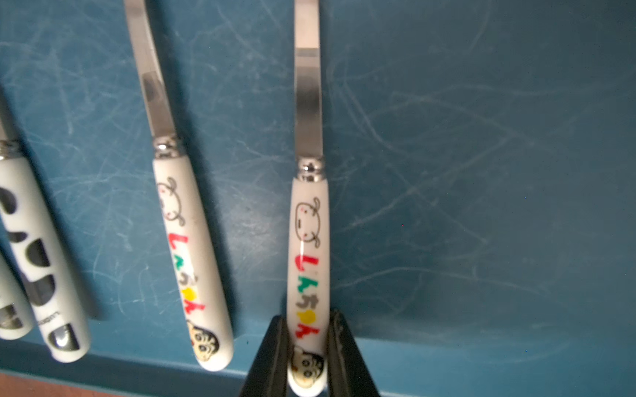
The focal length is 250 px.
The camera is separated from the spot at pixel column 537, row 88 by 65 mm.
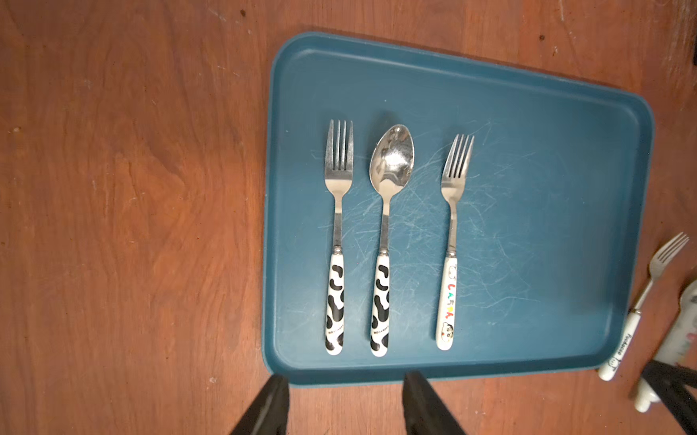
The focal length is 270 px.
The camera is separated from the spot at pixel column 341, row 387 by 242 mm.
